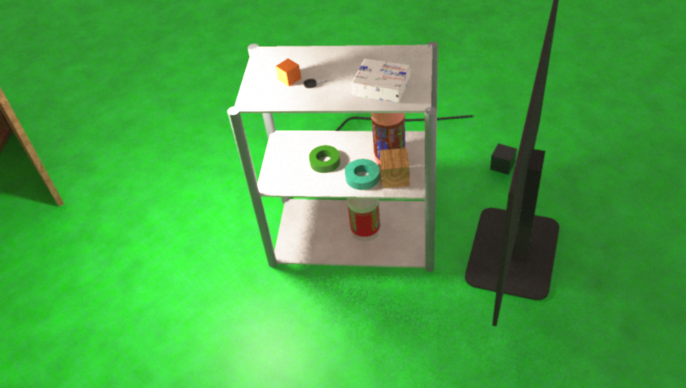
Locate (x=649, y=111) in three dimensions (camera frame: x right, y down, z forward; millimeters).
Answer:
(760, -204, 1772)

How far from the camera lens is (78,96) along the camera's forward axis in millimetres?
2012

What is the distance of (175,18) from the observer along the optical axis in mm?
2245

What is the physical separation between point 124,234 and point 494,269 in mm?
834

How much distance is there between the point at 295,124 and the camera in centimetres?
185.1

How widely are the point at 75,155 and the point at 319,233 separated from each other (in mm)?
712

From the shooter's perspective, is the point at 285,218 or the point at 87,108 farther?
the point at 87,108

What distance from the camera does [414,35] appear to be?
2077mm

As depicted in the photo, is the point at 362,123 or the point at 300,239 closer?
the point at 300,239

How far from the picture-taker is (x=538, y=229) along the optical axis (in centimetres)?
153.5

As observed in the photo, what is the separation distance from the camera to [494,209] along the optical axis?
158.5 cm

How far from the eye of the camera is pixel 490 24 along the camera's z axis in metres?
2.081

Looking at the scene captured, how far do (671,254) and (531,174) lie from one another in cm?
41.4

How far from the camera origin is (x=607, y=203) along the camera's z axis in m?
1.583

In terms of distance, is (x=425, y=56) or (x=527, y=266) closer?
(x=425, y=56)

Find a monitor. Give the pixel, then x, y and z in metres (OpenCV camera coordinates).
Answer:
(545, 231), at (0.434, 0.081, 1.531)

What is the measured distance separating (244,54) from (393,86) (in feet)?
3.242

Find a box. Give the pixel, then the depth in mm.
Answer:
[381, 80], 1209 mm

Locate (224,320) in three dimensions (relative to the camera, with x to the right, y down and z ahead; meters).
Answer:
(-0.242, 0.258, 1.457)

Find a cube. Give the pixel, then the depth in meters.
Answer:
(288,72), 1.244 meters
